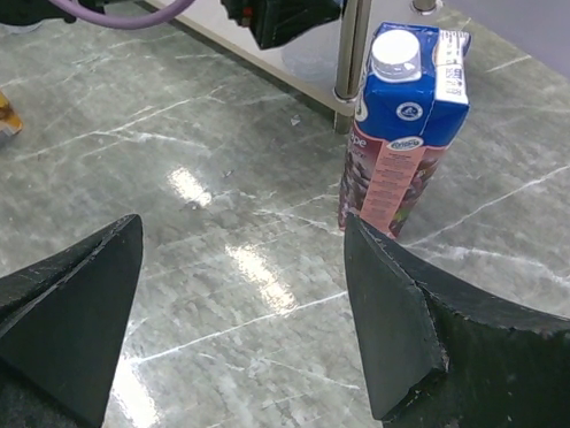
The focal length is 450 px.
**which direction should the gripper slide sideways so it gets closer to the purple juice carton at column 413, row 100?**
right

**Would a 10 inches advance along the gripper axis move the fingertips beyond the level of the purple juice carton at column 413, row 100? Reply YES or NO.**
YES

